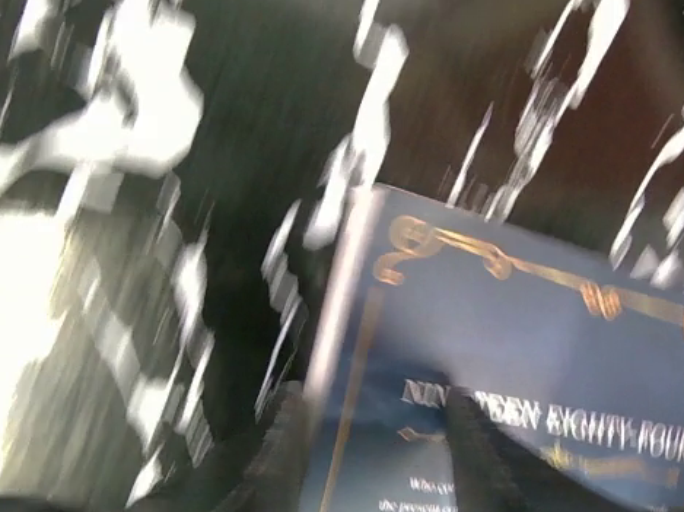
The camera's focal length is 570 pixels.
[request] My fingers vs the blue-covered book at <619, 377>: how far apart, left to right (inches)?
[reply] Right: 2.6 in
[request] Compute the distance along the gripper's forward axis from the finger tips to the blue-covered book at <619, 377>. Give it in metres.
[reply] Approximately 0.014 m
